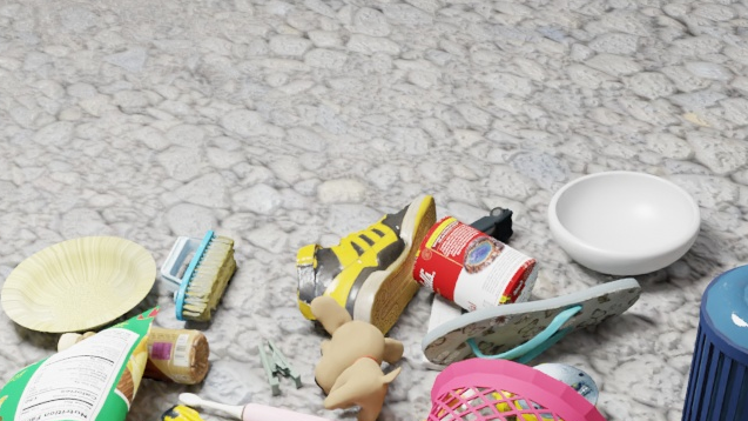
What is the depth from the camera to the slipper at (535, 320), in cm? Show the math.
Opposite edges: (422, 345), (639, 297)
True size across the view ≈ 23.9 cm
Apparent size = √((639 − 422)² + (345 − 297)²) = 222 px
Focal length ≈ 1080 px
Distance from the camera = focal length × true size ÷ apparent size = 1080 × 23.9 ÷ 222 = 116.3 cm
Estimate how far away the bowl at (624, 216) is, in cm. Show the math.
Opposite edges: (548, 223), (700, 223)
True size across the view ≈ 18.3 cm
Apparent size = 700 − 548 = 152 px
Distance from the camera = focal length × true size ÷ apparent size = 1080 × 18.3 ÷ 152 = 130.0 cm
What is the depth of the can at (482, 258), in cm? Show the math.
Opposite edges: (422, 243), (528, 298)
True size across the view ≈ 13.6 cm
Apparent size = √((528 − 422)² + (298 − 243)²) = 119 px
Distance from the camera = focal length × true size ÷ apparent size = 1080 × 13.6 ÷ 119 = 123.4 cm
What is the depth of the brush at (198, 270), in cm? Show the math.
Opposite edges: (207, 230), (207, 322)
True size across the view ≈ 10.9 cm
Apparent size = 322 − 230 = 92 px
Distance from the camera = focal length × true size ÷ apparent size = 1080 × 10.9 ÷ 92 = 128.0 cm
